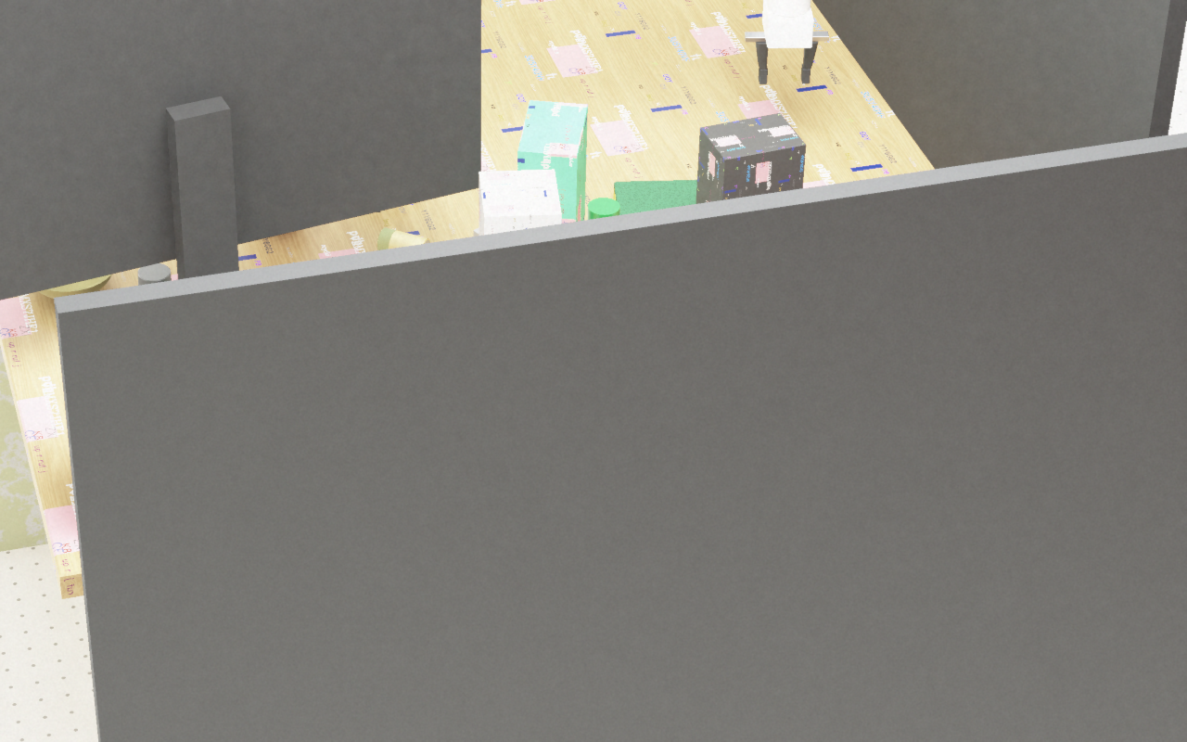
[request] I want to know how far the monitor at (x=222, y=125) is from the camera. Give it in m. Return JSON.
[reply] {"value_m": 2.81}
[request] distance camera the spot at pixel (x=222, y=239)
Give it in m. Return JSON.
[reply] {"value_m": 2.88}
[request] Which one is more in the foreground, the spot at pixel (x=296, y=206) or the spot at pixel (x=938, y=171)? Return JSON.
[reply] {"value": "spot at pixel (x=938, y=171)"}
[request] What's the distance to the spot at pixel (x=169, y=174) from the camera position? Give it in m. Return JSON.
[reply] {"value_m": 2.84}
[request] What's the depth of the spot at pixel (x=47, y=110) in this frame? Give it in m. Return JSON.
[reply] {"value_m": 2.75}
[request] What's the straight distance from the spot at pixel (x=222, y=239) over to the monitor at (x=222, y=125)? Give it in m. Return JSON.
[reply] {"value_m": 0.13}
